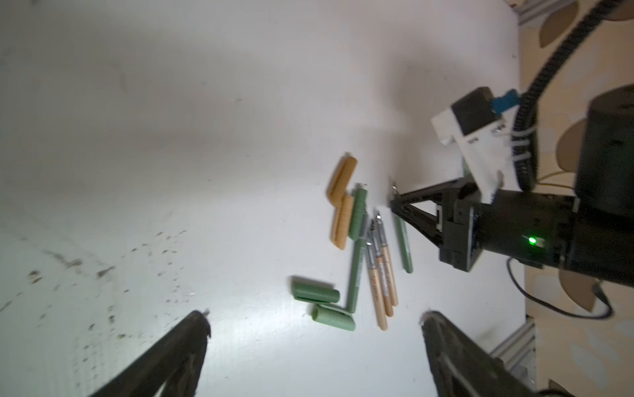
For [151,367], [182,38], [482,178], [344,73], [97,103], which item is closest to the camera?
[151,367]

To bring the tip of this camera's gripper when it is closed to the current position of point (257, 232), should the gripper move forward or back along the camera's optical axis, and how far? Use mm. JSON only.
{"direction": "forward", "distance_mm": 116}

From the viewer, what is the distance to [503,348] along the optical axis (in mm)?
474

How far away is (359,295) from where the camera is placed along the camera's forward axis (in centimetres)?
27.3

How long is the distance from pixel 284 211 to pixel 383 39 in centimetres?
25.8

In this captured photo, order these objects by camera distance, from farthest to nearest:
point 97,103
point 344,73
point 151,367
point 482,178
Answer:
point 344,73 → point 482,178 → point 97,103 → point 151,367

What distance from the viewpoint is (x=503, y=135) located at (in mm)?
207

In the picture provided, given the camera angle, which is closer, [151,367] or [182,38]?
[151,367]

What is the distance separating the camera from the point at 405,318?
1.039 feet

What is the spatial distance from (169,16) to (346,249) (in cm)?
26.1

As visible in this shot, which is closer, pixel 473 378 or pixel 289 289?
pixel 473 378

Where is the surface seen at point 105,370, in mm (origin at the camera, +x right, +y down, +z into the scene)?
(-148, 112, 154)

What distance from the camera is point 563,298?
0.530 m

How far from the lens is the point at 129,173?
0.163 metres

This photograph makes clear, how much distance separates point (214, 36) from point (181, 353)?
0.220 meters

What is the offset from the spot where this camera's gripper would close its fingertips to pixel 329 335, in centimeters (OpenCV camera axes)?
(1.6, 9.4, 15.6)

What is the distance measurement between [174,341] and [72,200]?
143 millimetres

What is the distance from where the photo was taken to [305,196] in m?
0.236

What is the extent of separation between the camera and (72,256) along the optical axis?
0.147 meters

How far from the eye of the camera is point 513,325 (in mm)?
505

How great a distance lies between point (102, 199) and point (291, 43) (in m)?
0.210

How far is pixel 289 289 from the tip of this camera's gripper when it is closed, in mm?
139

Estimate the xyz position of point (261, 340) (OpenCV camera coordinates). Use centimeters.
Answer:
(-5.2, 12.6, 21.1)

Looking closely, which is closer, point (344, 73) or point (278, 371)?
point (278, 371)

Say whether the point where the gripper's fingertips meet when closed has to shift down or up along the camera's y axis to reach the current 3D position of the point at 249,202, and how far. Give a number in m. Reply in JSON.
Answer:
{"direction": "up", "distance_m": 0.047}

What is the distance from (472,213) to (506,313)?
45.4cm

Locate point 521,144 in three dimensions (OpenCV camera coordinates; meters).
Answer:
(0.183, -0.044, 0.196)
